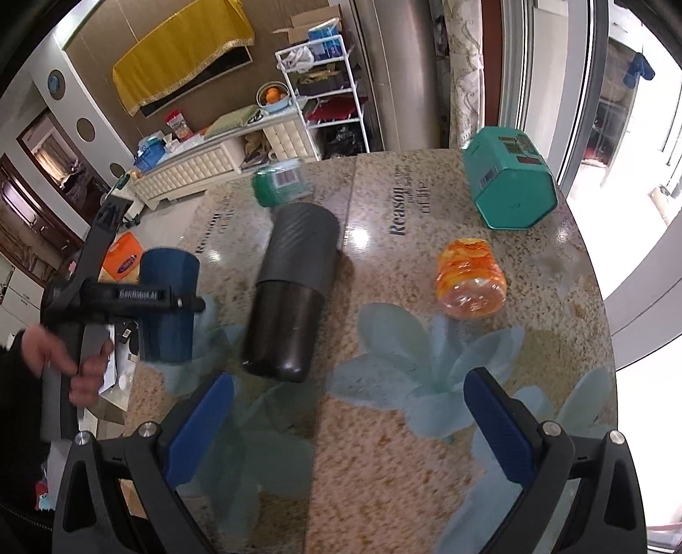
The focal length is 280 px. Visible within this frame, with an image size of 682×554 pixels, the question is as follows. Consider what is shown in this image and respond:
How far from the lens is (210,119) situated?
166.6cm

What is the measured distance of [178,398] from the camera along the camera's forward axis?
11.45 inches

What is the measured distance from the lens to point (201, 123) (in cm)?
168.8

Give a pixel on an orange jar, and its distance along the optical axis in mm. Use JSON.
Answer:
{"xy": [471, 278], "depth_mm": 209}

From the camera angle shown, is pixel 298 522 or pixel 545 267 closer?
pixel 298 522

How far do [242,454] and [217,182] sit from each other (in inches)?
81.20

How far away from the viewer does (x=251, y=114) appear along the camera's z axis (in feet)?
4.896

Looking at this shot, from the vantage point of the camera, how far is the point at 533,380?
0.205m

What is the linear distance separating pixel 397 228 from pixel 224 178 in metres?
1.897

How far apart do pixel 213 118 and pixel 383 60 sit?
1.346 m

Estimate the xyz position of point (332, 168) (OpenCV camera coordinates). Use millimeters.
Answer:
(-15, -182, 437)

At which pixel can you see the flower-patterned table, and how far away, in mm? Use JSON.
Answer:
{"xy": [393, 480], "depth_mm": 195}

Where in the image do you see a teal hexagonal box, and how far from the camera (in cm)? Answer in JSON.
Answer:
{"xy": [510, 184], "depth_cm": 23.6}

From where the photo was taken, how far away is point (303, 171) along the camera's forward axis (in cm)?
37.9

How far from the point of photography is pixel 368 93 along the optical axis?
4.100 feet

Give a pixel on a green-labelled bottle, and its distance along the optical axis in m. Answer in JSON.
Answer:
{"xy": [276, 182], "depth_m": 0.370}

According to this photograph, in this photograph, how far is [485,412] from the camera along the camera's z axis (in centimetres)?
8.6

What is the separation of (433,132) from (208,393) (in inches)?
61.88

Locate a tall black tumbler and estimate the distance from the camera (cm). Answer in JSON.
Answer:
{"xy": [294, 292], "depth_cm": 24.7}

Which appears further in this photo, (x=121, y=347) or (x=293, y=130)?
(x=293, y=130)

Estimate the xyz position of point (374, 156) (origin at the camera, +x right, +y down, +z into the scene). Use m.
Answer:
(0.055, -0.202, 0.426)

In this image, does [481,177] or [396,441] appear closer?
[396,441]
